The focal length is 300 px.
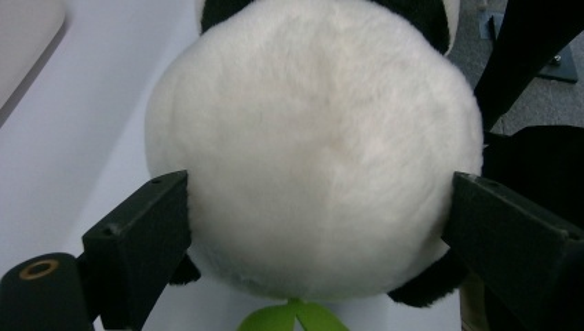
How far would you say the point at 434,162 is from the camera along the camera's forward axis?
9.1 cm

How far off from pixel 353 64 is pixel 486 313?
0.931 ft

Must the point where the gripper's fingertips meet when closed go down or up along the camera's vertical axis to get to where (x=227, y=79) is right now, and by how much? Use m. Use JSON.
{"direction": "up", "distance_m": 0.034}

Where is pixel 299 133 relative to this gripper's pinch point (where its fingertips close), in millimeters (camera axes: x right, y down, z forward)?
(-7, -17, -26)

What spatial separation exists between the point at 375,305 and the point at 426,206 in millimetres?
108

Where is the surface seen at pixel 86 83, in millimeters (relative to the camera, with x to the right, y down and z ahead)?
(-160, -64, 231)

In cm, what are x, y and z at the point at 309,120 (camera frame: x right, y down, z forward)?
(0.5, -1.3, 8.8)

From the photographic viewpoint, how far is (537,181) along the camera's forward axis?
27.4cm

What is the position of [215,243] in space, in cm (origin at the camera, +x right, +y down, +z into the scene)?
(-2.4, 2.5, 9.5)

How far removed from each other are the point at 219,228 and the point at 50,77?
0.23m

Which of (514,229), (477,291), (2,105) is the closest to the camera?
(514,229)

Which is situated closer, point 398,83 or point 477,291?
point 398,83

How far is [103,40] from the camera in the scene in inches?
9.80

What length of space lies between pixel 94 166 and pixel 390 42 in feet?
0.66

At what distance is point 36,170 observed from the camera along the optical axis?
200mm

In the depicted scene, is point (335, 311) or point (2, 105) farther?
point (2, 105)

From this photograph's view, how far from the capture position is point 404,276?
96mm

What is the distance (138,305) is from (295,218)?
4.3cm

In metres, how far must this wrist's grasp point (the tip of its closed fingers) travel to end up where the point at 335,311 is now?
0.10

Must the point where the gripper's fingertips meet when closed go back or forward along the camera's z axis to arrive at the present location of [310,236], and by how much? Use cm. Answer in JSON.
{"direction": "back", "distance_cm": 2.8}

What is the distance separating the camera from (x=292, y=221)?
3.40 inches

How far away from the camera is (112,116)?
220 millimetres

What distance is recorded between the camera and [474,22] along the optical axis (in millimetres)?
1243

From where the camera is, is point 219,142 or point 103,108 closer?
point 219,142

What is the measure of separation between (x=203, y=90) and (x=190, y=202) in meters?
0.04

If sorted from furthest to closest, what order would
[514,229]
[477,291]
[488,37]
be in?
[488,37] → [477,291] → [514,229]

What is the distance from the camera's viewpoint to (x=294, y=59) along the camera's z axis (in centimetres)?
9.2
